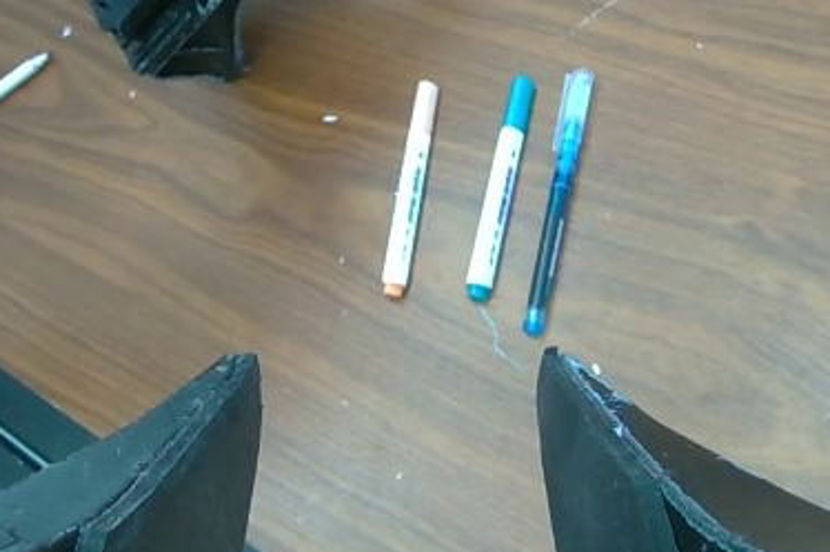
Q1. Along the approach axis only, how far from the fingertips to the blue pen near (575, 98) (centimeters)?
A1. 27.5

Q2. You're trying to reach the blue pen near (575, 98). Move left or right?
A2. right

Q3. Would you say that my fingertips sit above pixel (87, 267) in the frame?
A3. no

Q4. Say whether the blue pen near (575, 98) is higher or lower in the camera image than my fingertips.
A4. higher

